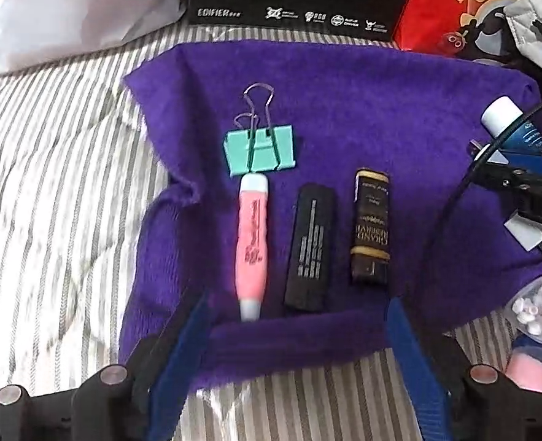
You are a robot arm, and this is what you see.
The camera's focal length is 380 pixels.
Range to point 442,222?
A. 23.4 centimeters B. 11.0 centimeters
A
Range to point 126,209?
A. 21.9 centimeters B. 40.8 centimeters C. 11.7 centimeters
A
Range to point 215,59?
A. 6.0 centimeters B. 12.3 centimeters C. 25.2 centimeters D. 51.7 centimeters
C
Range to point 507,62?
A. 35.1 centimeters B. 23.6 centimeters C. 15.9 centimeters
A
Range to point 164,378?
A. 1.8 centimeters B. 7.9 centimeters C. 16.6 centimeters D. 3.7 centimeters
B
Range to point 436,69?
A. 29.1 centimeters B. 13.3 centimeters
A
